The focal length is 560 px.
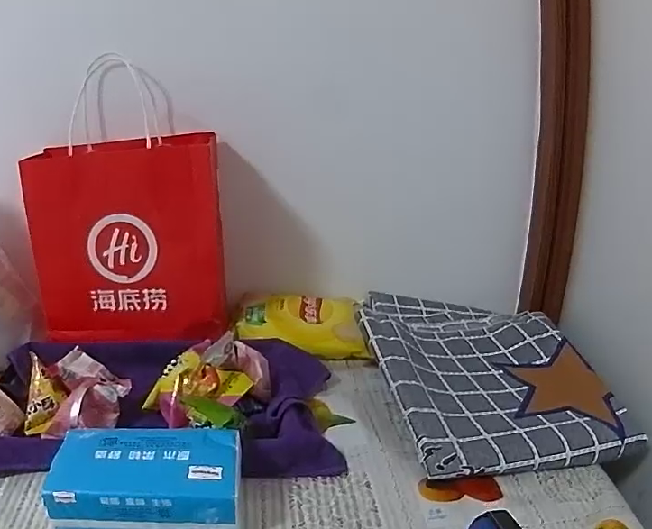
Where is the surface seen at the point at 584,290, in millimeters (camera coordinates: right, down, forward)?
(357, 23, 706)

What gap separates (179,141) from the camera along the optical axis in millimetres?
666

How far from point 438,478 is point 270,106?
18.63 inches

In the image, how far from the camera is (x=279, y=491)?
0.454 metres

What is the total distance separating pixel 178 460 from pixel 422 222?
492mm

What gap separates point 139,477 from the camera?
0.379 metres

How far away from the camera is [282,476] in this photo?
0.473m

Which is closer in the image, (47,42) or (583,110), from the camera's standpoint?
(47,42)

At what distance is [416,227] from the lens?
767 millimetres

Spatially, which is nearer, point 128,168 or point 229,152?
point 128,168

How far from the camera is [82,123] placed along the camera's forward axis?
2.118 feet

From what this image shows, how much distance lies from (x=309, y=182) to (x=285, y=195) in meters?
0.036

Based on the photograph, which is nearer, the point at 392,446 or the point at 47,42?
the point at 392,446

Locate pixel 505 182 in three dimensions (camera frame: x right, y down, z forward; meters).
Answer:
(0.256, -0.121, 0.760)

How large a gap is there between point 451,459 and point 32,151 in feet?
2.026

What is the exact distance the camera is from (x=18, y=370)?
1.887 feet

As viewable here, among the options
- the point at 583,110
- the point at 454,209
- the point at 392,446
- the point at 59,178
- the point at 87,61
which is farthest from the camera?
the point at 454,209

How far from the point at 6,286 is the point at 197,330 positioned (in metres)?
0.255

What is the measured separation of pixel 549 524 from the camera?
418mm

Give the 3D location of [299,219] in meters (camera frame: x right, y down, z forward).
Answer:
(-0.034, -0.060, 0.740)

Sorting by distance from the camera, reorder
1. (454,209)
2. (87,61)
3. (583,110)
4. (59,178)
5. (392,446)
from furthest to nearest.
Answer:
(454,209)
(583,110)
(87,61)
(59,178)
(392,446)

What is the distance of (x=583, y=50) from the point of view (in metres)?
0.643

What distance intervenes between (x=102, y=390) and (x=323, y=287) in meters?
0.360
